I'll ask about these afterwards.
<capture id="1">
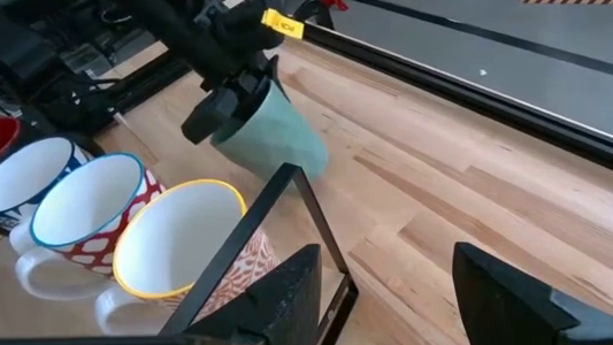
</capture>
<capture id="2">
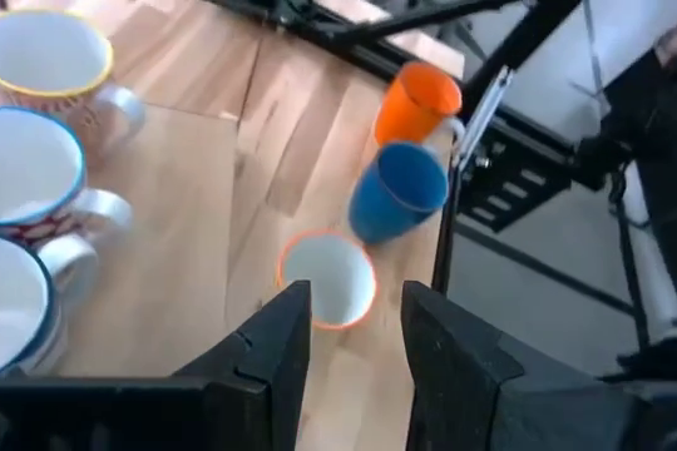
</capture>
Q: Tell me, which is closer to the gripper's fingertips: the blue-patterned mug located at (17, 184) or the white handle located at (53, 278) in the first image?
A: white handle
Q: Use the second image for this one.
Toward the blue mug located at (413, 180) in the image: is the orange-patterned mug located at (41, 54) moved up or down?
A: down
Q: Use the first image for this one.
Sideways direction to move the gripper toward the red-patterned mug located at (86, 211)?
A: left
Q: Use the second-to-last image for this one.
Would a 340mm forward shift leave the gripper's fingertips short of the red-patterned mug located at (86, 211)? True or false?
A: false
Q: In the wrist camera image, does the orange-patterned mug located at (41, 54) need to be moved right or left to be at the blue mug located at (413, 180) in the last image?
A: right
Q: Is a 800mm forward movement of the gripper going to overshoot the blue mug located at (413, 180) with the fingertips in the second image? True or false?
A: true
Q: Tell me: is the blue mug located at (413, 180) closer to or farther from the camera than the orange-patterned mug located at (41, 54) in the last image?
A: farther
